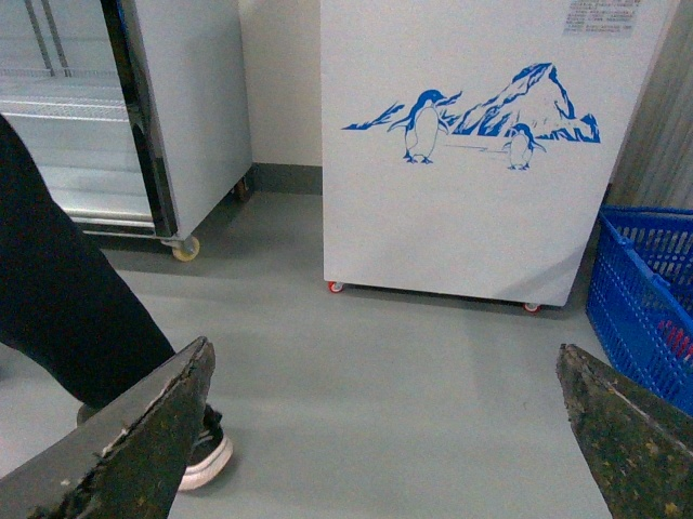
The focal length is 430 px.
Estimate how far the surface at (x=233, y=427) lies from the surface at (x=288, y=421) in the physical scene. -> Around 9.4 cm, point to point.
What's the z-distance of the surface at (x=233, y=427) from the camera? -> The camera is 73.3 cm from the surface at (x=233, y=427).
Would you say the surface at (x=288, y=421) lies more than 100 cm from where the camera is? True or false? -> False.
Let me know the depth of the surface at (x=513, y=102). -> 71.4 cm or so.
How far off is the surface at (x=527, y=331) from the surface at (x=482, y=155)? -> My estimate is 38.7 cm.
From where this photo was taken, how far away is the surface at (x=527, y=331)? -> It's roughly 90.4 cm from the lens.
